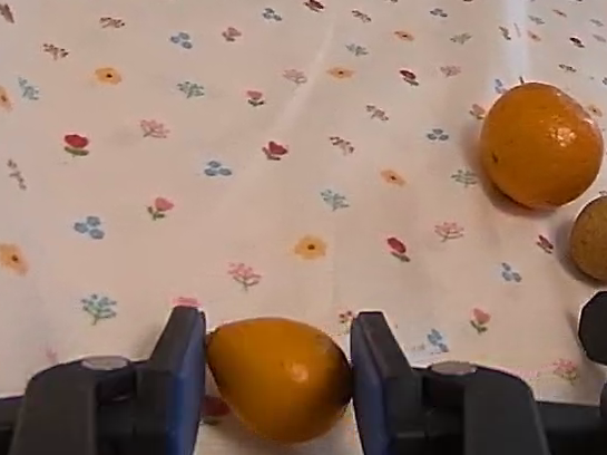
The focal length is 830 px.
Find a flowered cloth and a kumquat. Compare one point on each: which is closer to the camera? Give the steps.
Flowered cloth: pixel (69, 58), depth ≈ 23.2 cm
Kumquat: pixel (280, 378), depth ≈ 13.8 cm
Compare the depths: 13.8 < 23.2
Closer: kumquat
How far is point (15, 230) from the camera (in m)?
0.16
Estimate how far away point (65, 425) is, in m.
0.08
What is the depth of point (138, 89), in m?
0.23
